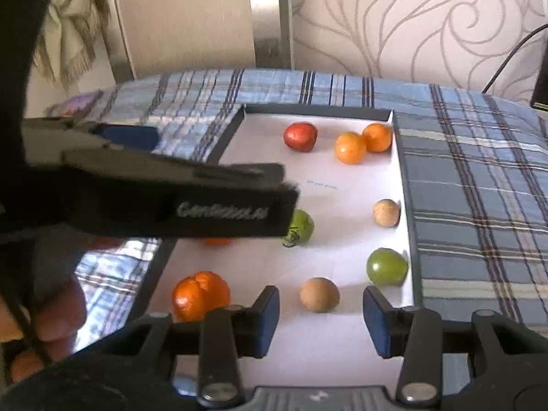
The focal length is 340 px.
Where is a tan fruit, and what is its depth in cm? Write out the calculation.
Location: (385, 212)
Opposite edges: (386, 199), (386, 228)
Span in pixels = 228 - 199 = 29 px
Real span ~ 2.4 cm
Depth = focal length * real span / span in pixels = 340 * 2.4 / 29 = 28.1 cm
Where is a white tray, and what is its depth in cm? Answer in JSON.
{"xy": [315, 350], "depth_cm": 20.8}
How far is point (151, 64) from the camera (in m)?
0.586
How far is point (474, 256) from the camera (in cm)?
26.5
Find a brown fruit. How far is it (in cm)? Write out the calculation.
Location: (319, 294)
Opposite edges: (299, 295), (340, 295)
Span in pixels = 340 - 299 = 41 px
Real span ~ 2.6 cm
Depth = focal length * real span / span in pixels = 340 * 2.6 / 41 = 21.6 cm
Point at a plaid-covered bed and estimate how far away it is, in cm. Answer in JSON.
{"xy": [498, 185], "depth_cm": 32.8}
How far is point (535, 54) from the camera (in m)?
0.504
